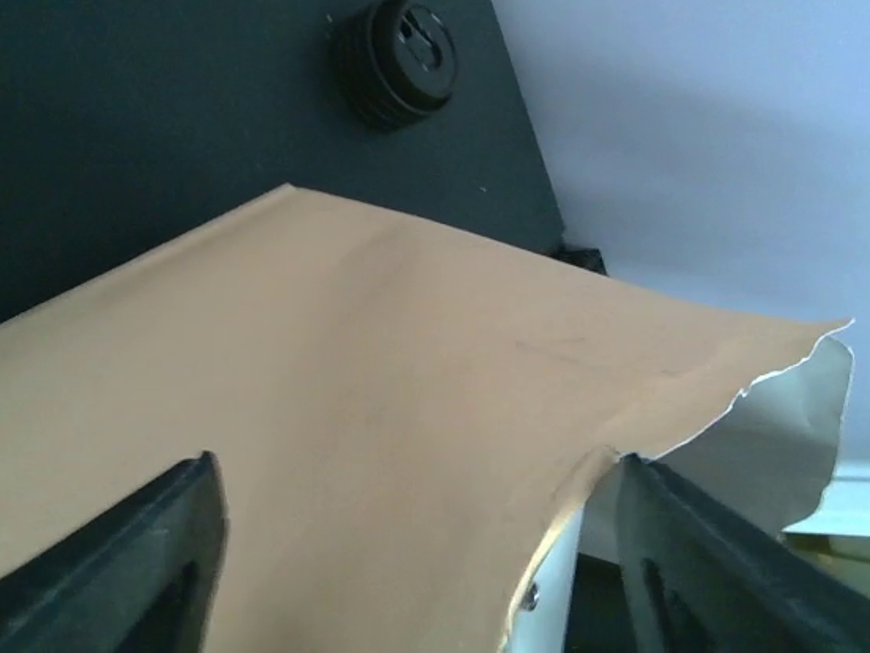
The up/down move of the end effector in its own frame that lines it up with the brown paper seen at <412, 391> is 21 millimeters down.
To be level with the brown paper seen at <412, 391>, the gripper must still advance 56 millimeters.
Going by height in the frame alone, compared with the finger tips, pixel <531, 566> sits lower.
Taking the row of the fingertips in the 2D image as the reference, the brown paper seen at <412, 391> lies above it.
